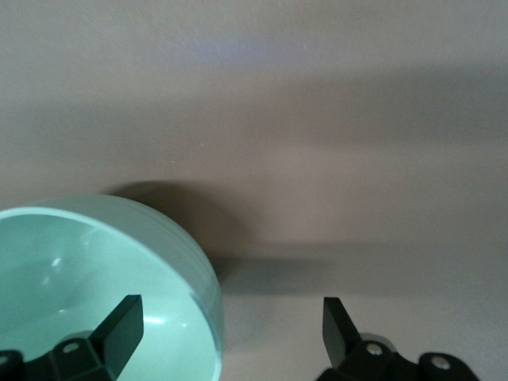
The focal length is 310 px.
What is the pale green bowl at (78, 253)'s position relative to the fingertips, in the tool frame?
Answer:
9.7 cm left, 2.0 cm up, 2.4 cm forward
